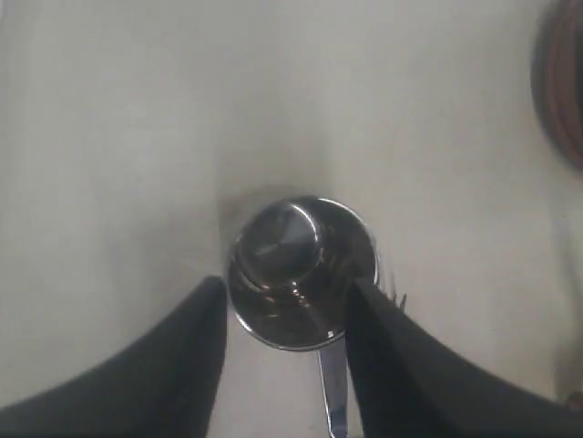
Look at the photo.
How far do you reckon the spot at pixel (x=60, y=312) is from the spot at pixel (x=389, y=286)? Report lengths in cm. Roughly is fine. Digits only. 20
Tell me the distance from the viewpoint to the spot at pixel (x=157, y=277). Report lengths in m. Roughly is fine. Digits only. 0.27
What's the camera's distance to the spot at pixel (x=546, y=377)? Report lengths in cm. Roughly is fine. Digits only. 32
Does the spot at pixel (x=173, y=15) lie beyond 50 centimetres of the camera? no
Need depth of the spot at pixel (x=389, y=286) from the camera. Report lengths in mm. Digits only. 298
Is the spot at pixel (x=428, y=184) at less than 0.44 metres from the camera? yes
